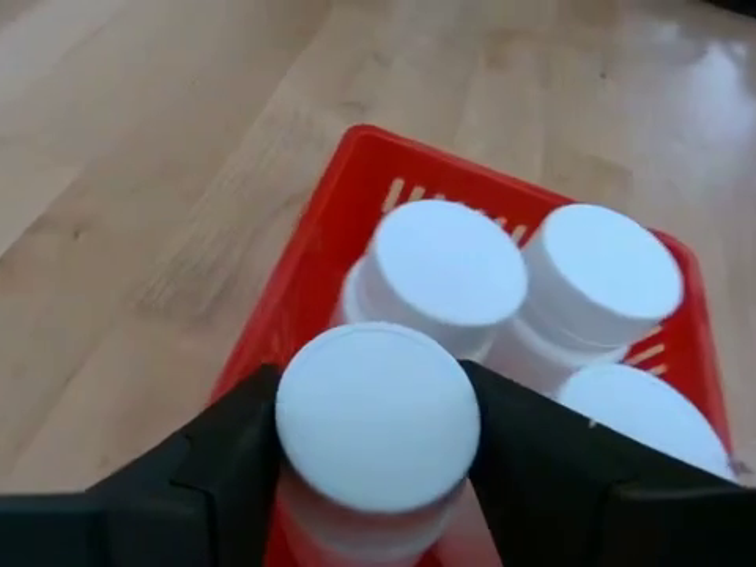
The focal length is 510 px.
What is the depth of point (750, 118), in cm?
35.0
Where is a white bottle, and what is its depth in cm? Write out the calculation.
Position in the image: (435, 281)
Edge pixels: (365, 253), (521, 298)
Span in the image = sqrt((521 - 365)^2 + (298 - 253)^2) = 162 px
Real span: about 3.6 cm
Distance from the camera = focal length * real span / span in the image = 510 * 3.6 / 162 = 11.3 cm
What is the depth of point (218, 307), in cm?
18.1
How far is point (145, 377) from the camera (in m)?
0.163
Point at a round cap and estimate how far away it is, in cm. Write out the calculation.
Position in the image: (377, 396)
Edge pixels: (276, 418), (478, 418)
Span in the image = 478 - 276 = 202 px
Real span: about 3.5 cm
Distance from the camera = focal length * real span / span in the image = 510 * 3.5 / 202 = 8.8 cm
